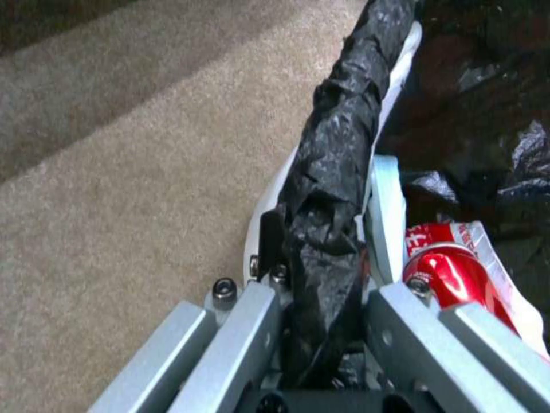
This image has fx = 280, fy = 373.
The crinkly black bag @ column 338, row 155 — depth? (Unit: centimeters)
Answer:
The crinkly black bag @ column 338, row 155 sits 10 cm from the camera.
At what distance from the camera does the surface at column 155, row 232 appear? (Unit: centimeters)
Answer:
From the lens, the surface at column 155, row 232 is about 36 cm away.
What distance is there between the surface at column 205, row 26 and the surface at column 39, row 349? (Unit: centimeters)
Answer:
The Euclidean distance from the surface at column 205, row 26 to the surface at column 39, row 349 measures 40 cm.
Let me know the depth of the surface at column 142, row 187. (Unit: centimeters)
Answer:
The distance from the camera to the surface at column 142, row 187 is 37 cm.
